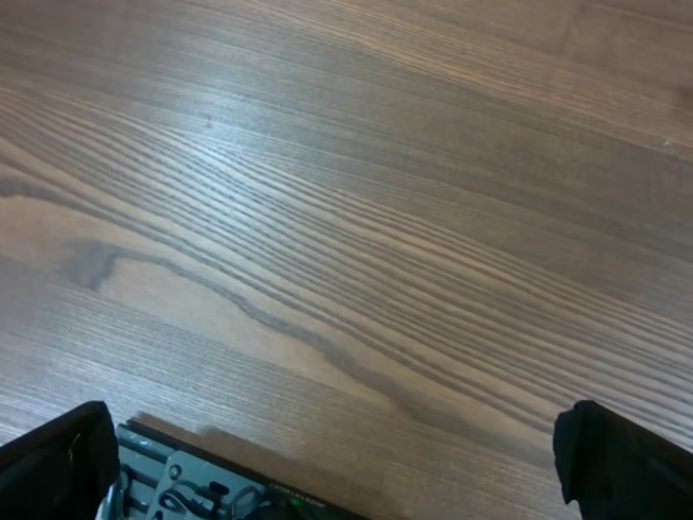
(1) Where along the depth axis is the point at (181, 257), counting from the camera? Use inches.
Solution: 15.4 in
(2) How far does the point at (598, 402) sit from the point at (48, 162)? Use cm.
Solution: 50.0 cm
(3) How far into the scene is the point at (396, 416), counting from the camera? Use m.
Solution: 0.367 m
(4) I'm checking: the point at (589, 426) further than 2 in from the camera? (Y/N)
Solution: Y
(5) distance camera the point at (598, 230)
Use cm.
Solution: 37.3 cm
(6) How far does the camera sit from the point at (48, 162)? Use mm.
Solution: 409 mm
